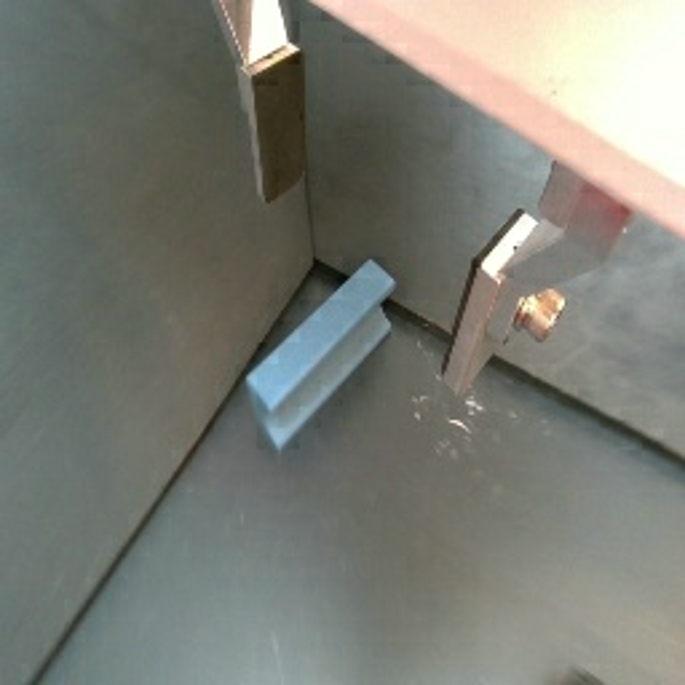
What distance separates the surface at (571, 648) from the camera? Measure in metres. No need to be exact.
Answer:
0.20
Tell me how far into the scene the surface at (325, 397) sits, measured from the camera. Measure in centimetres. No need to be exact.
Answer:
27
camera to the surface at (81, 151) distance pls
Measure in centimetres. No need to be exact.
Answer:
22
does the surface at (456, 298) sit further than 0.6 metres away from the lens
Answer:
no
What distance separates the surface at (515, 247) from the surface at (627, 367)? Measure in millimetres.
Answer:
180
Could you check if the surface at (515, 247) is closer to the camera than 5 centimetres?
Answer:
no
